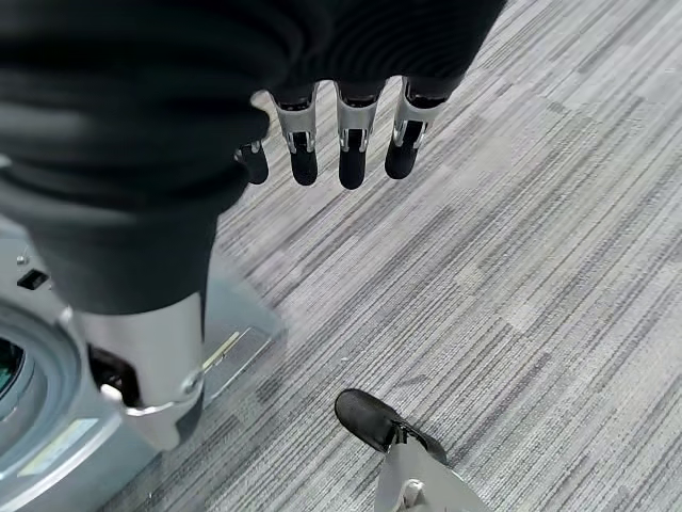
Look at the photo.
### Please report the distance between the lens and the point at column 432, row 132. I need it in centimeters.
~71.0 centimeters.

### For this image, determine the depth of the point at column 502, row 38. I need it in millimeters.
~775 millimeters.

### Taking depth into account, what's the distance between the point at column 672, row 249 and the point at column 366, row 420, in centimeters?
~56.7 centimeters.

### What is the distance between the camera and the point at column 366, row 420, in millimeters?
~505 millimeters.

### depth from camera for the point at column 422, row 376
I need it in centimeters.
~53.7 centimeters.

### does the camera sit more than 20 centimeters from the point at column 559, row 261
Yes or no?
Yes.

